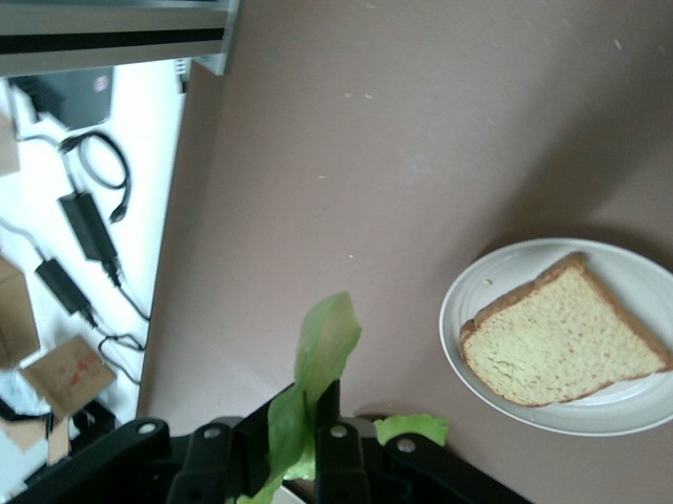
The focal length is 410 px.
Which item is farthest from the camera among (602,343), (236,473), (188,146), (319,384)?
(188,146)

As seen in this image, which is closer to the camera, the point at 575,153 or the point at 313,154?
the point at 575,153

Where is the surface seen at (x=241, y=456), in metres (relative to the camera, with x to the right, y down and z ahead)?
(-0.026, 0.053, 0.106)

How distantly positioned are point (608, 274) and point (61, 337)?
3.562ft

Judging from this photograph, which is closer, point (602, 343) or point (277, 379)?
point (602, 343)

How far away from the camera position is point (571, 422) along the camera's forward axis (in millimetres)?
372

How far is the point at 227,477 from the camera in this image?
91mm

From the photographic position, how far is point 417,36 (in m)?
0.302

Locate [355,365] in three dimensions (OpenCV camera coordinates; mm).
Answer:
(21, 139, 503)

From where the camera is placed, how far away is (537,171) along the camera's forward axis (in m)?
0.307

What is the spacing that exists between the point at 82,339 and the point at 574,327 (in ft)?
3.117

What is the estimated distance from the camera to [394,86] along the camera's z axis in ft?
1.073

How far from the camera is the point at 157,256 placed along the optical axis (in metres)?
0.601

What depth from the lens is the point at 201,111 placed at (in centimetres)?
43.1

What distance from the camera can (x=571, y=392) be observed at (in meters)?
0.352

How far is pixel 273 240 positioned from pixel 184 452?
1.222 ft

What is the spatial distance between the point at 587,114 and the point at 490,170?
0.242ft

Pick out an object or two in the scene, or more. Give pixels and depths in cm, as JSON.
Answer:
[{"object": "plate", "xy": [631, 403], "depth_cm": 33.8}]
